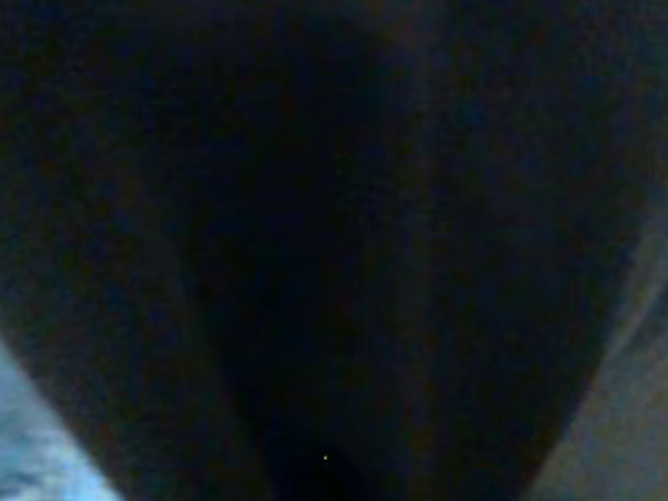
depth to the point at (369, 146): 21 centimeters
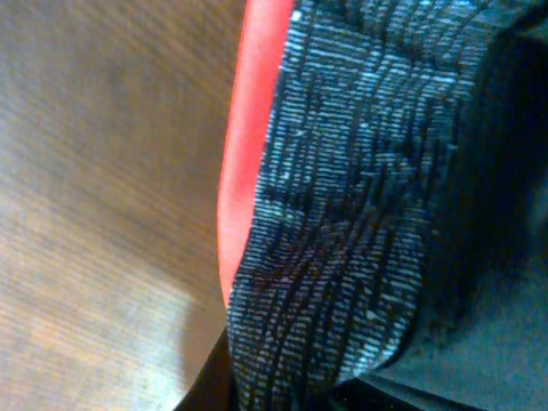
depth to the point at (10, 312): 8 centimeters
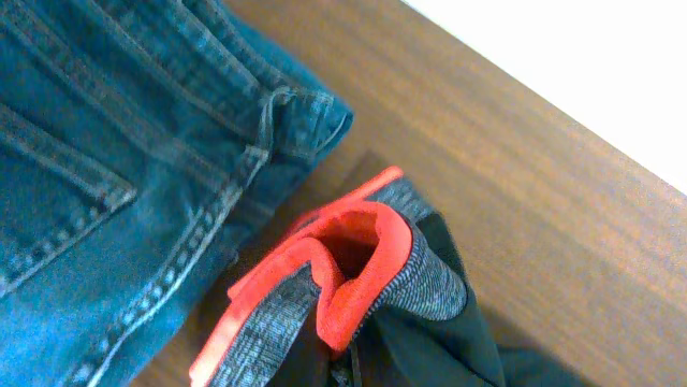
depth to the point at (55, 31): 18 centimeters
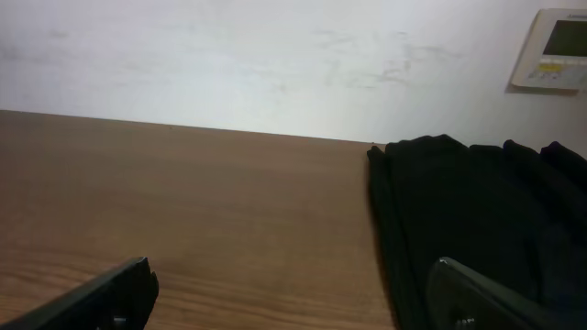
depth to the point at (415, 86): 56 centimeters
